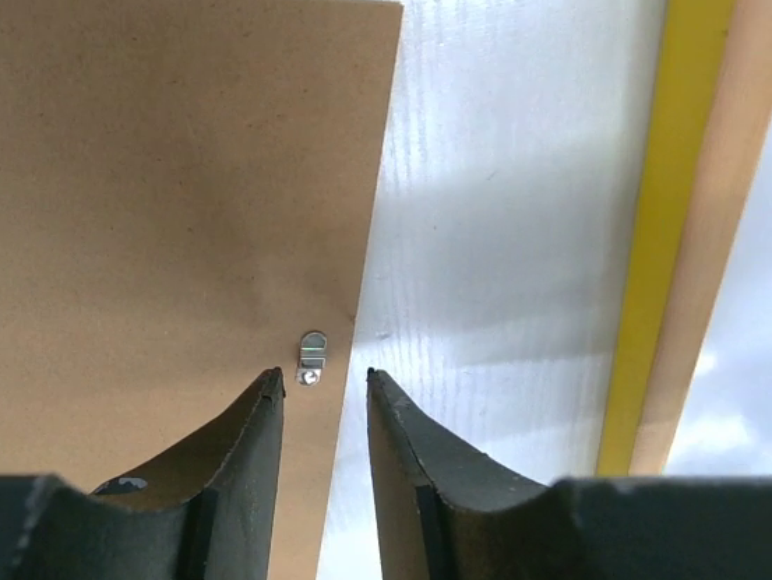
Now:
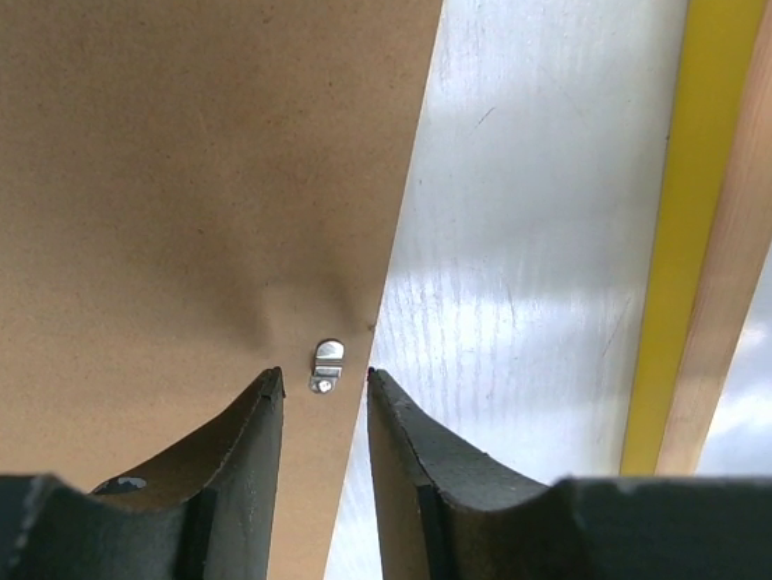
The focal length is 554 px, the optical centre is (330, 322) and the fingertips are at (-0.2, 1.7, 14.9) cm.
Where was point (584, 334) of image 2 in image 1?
[564, 357]
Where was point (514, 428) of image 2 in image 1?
[502, 442]
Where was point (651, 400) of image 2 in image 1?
[622, 418]
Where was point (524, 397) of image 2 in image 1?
[511, 414]
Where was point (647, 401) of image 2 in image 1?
[618, 420]
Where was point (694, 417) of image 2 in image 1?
[659, 432]
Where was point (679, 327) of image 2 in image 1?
[647, 353]
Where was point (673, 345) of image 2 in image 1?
[643, 367]
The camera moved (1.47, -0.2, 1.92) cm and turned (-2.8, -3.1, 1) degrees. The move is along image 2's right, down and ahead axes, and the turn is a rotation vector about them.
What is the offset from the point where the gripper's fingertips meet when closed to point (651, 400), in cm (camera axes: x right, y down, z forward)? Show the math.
Same point in image 1: (622, 418)
Lens distortion: small
Without the rotation = (622, 418) rotated by (2.8, 3.1, -1) degrees = (661, 387)
Disparity in y = 387 - 400 = -13 px
Pixels from centre = 387 - 322 = 65 px
Depth = (focal length * move down - pixels from centre * move ahead) / disparity = (554 * (-0.2) - 65 * 1.92) / (-13) = (-110.8 - 124.8) / (-13) = -235.6 / (-13) = 18.1 cm
Right of the camera: about 10.6 cm
Down from the camera: about 2.6 cm
From the fingertips = (right, down, depth) - fingertips = (10.6, 2.6, 18.1) - (-0.2, 1.7, 14.9) = (10.8, 0.9, 3.2) cm
Between the fingers? no
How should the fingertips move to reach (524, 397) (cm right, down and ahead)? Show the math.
Same point in image 1: (511, 414)
Lens distortion: small
Without the rotation = (511, 414) rotated by (2.8, 3.1, -1) degrees = (545, 384)
Disparity in x = 545 - 524 = 21 px
Pixels from centre = 545 - 330 = 215 px
Depth = (focal length * move right - pixels from centre * move ahead) / disparity = (554 * 1.47 - 215 * 1.92) / 21 = (814.38 - 412.8) / 21 = 401.58 / 21 = 19.1 cm
Right of the camera = (x - centre x) * depth / focal length = (524 - 330) * 19.1 / 554 = 6.7 cm
Down from the camera = (y - centre y) * depth / focal length = (397 - 322) * 19.1 / 554 = 2.6 cm
From the fingertips = (right, down, depth) - fingertips = (6.7, 2.6, 19.1) - (-0.2, 1.7, 14.9) = (6.9, 0.9, 4.2) cm
Between the fingers? no
